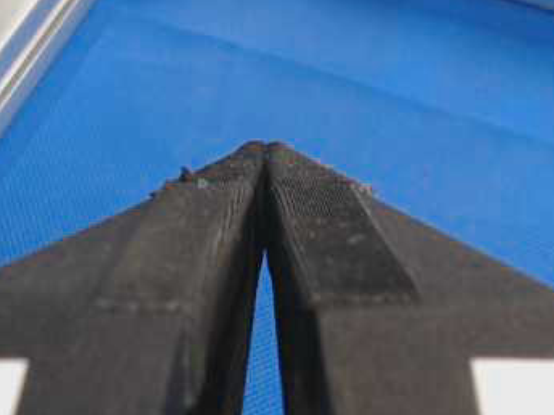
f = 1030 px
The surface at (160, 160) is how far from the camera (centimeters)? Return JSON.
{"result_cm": 27.5}
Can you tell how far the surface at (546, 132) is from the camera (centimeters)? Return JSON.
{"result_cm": 28.7}
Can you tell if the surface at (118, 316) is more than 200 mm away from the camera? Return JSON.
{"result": false}
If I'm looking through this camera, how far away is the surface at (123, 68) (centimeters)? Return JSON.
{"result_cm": 29.2}
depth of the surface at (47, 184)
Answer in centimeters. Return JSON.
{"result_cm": 26.8}
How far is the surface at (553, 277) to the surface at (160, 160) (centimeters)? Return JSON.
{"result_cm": 10.6}
